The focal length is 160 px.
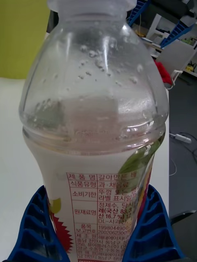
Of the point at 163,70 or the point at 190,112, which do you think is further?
the point at 190,112

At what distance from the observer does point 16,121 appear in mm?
316

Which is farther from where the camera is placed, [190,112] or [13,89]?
[190,112]

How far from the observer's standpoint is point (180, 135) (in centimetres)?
213.8

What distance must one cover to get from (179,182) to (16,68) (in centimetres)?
162.6

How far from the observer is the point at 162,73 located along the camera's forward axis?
2.378m

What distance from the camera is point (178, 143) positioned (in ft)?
6.590

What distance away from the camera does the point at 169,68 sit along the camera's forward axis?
238.3 cm

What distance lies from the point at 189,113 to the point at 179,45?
1.107m

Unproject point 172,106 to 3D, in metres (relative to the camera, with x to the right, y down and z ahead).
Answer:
(1.285, -0.435, 2.764)

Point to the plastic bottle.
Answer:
(94, 122)

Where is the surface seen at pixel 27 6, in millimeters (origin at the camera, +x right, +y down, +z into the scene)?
(-144, -257, 327)

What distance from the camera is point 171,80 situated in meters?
2.297

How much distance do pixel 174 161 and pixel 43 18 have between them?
1757 mm

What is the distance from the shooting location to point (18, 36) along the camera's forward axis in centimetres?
35.9

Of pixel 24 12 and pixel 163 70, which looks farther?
pixel 163 70

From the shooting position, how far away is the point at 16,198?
213mm

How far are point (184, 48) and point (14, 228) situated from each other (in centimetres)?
273.8
